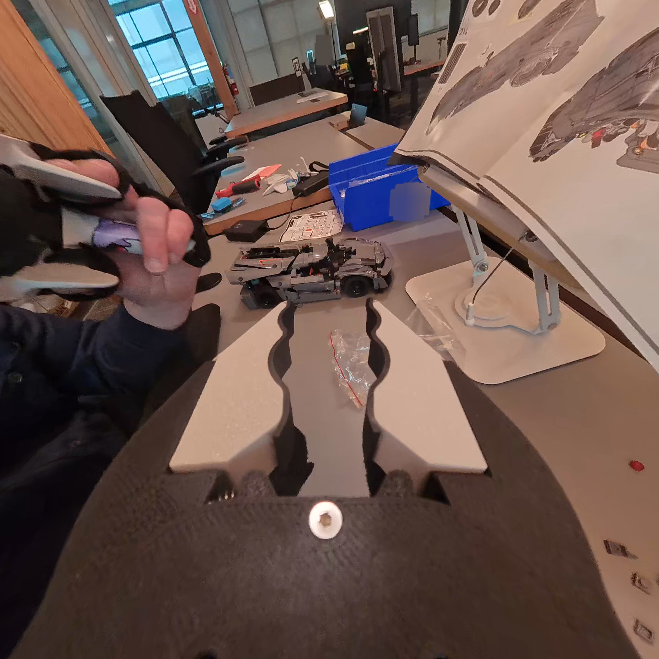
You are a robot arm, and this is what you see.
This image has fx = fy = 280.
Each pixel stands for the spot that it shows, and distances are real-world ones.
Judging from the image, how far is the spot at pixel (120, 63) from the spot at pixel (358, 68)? about 3.52 meters
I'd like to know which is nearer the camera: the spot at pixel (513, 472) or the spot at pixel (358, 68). the spot at pixel (513, 472)
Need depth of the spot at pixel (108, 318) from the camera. about 0.38 meters
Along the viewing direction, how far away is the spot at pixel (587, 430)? about 0.27 meters
